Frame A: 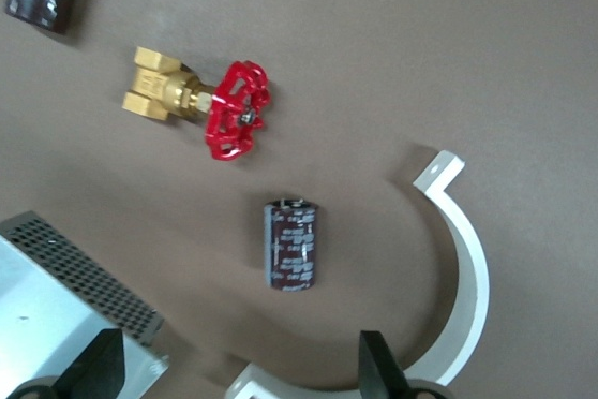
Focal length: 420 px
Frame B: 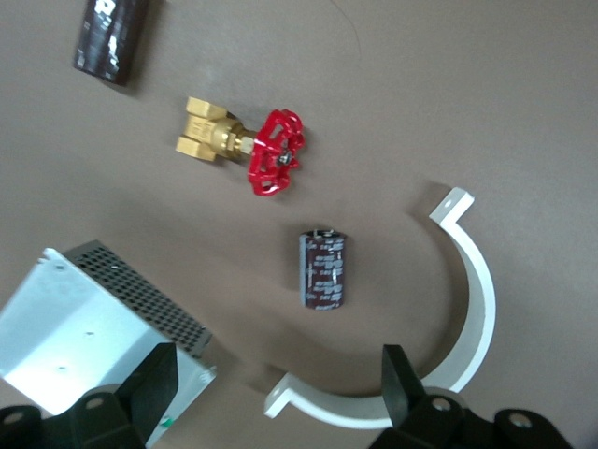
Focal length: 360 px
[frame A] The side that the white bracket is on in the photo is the right.
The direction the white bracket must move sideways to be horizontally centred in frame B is left.
